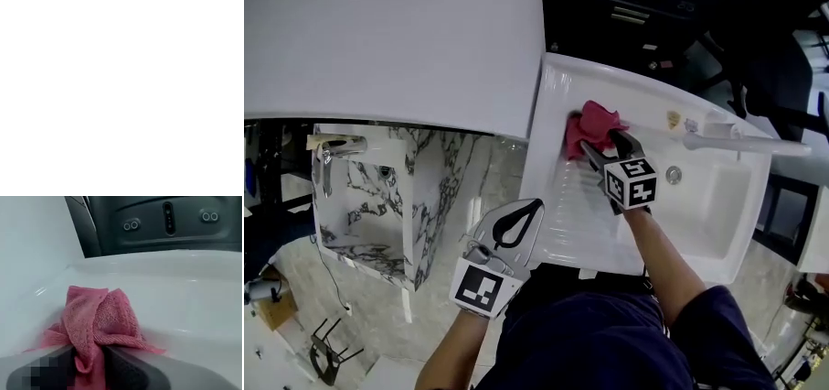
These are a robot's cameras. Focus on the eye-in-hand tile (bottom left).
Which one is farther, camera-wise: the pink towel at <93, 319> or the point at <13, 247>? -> the point at <13, 247>
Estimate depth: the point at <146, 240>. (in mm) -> 335 mm
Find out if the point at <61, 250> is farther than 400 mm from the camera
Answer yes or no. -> no
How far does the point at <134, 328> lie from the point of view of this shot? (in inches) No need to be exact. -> 4 in
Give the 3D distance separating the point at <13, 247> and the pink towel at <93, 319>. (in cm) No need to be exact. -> 20 cm
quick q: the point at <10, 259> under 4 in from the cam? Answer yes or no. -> no
